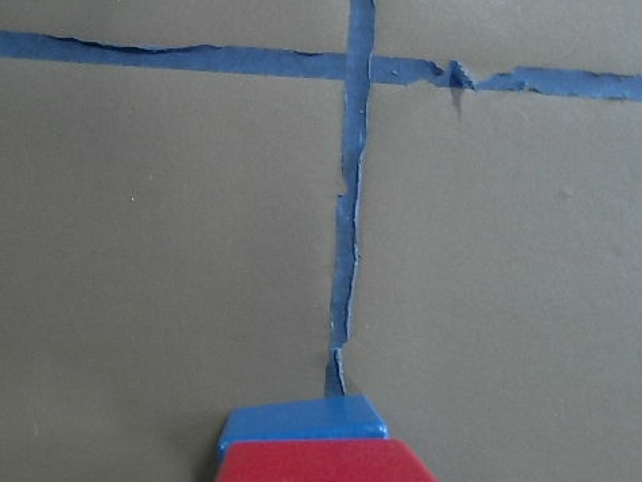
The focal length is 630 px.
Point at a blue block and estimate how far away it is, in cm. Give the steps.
Position in the image: (245, 424)
Opposite edges: (220, 435), (376, 414)
Size in pixels = sqrt((376 - 220)^2 + (435 - 414)^2) = 157 px
Physical size: about 5.0 cm
Distance = focal length * physical size / size in pixels = 630 * 5.0 / 157 = 20.1 cm
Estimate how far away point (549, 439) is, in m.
0.233
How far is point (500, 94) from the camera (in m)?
0.234
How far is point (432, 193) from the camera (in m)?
0.233
